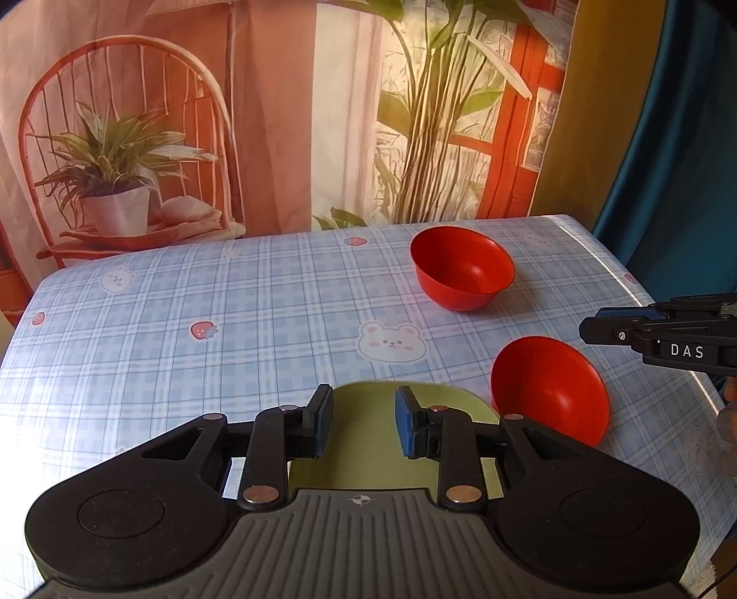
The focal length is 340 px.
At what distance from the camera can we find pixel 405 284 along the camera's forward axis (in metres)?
0.36

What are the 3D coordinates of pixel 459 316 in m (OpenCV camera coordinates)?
(0.095, 0.010, 0.333)

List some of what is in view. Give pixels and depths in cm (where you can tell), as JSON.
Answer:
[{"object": "table", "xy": [230, 322], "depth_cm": 31.1}, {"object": "green square plate", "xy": [363, 453]}, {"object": "red bowl", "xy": [549, 391], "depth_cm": 26.1}, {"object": "printed backdrop", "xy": [276, 115], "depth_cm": 38.2}]

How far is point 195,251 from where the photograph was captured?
38.8 centimetres

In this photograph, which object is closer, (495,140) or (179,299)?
(179,299)

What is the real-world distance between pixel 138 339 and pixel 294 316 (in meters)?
0.16

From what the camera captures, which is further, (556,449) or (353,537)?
(556,449)

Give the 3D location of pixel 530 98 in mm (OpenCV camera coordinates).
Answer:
(243, -302, 391)

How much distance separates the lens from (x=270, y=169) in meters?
0.44

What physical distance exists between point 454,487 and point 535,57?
20.76 inches

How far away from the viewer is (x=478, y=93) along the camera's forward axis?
38.5 centimetres

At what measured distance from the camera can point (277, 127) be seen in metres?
0.40

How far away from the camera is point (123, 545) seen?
3.7 centimetres

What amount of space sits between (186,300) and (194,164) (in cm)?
20.8

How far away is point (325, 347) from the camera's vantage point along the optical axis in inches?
11.74

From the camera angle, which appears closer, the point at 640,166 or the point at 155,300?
the point at 155,300

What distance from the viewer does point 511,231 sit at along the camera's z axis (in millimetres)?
468

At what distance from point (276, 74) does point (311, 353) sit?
0.33 metres
